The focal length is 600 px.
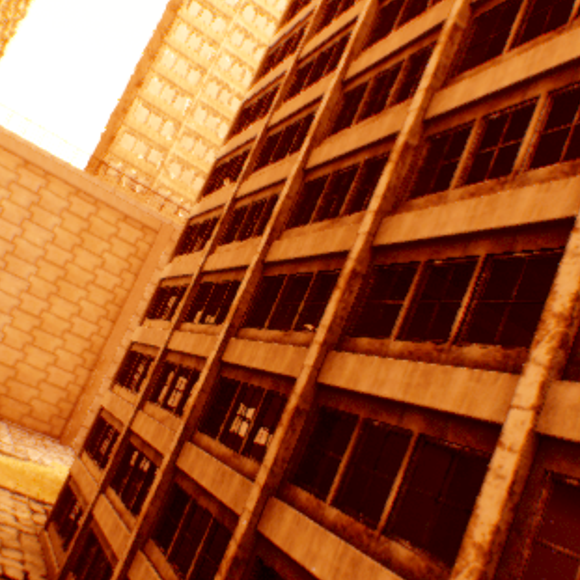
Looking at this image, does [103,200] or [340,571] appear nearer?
[340,571]

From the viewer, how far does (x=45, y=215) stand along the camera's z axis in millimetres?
41941

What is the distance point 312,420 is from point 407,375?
2.60 m

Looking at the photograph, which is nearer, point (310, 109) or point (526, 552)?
point (526, 552)

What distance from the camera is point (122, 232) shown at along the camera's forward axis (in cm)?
4465

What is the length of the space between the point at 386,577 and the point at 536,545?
1637cm

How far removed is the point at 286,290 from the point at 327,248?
6.06ft

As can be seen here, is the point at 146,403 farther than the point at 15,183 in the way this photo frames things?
No

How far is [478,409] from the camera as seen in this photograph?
828 cm

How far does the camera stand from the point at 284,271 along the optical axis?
51.6 ft

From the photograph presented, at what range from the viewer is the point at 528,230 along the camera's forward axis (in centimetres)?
933

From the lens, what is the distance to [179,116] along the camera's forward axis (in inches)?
2233

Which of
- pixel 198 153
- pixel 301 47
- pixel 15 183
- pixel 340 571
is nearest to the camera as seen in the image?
pixel 340 571

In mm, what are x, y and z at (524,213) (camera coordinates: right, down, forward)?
(3418, -1113, 9373)

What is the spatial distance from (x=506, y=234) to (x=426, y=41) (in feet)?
24.7

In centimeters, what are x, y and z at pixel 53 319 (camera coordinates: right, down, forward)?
(-1749, 222, 4199)

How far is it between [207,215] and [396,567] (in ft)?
59.8

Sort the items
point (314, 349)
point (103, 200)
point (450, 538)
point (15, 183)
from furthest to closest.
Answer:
point (103, 200)
point (15, 183)
point (450, 538)
point (314, 349)

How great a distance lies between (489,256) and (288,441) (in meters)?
4.97

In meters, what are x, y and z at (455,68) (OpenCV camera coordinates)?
(3.46, -4.73, 13.49)

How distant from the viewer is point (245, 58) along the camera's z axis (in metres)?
60.2

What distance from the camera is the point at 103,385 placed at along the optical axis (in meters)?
43.6

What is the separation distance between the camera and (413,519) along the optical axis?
63.2 feet
